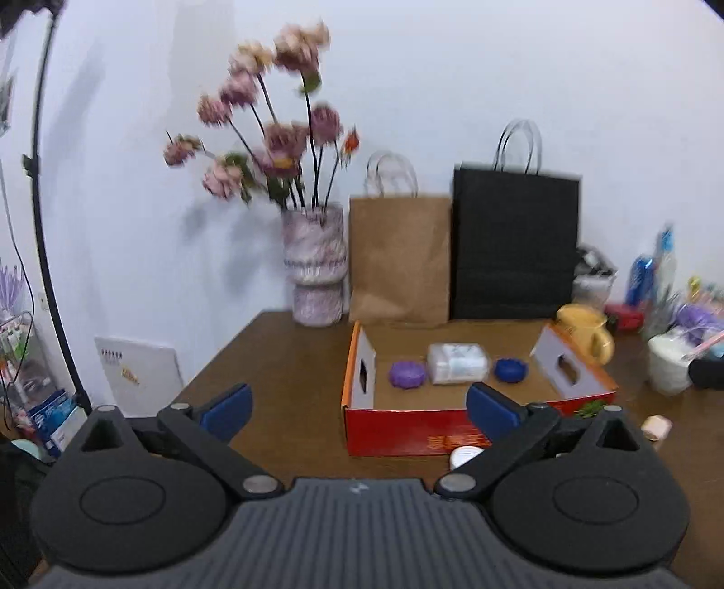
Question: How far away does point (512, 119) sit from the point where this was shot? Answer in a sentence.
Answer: Measured from the camera, point (512, 119) is 60.0 cm away.

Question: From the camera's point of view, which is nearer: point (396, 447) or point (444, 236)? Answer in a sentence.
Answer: Comparing point (396, 447) with point (444, 236), the nearer to the camera is point (396, 447).

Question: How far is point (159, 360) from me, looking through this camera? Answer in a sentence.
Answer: Point (159, 360) appears at a camera distance of 93.9 cm.

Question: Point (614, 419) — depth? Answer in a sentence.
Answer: In camera coordinates, point (614, 419) has a depth of 7.4 cm.

